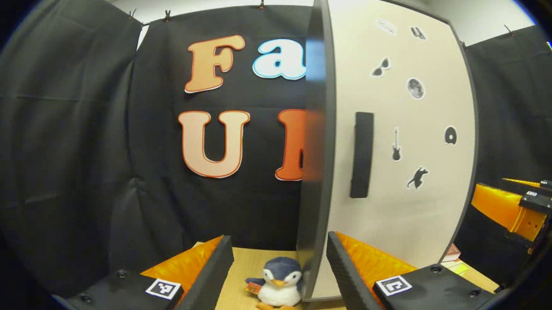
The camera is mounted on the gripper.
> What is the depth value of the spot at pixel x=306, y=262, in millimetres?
About 402 millimetres
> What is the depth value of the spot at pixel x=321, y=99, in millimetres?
About 355 millimetres
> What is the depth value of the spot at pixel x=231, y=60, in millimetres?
About 816 millimetres
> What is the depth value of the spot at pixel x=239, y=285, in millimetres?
About 552 millimetres
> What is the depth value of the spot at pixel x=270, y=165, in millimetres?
About 822 millimetres
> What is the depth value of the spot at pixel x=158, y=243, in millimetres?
About 835 millimetres
